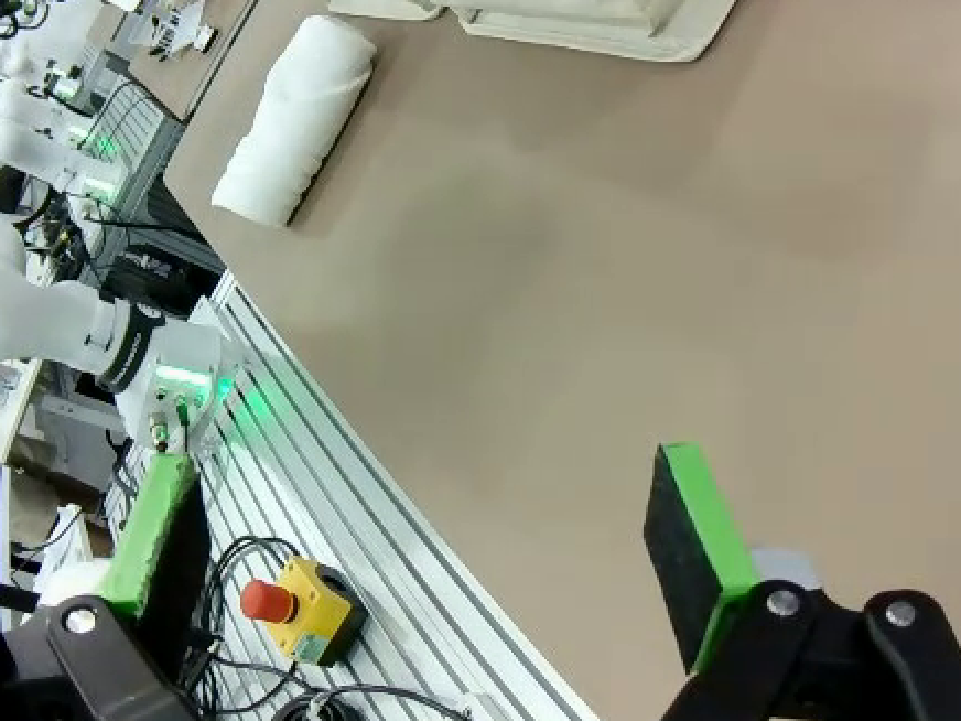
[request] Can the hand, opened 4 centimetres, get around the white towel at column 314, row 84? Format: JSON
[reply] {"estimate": false}
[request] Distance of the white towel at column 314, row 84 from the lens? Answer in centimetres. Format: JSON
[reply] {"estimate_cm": 72.8}
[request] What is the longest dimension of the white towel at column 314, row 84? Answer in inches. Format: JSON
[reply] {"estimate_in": 8.2}
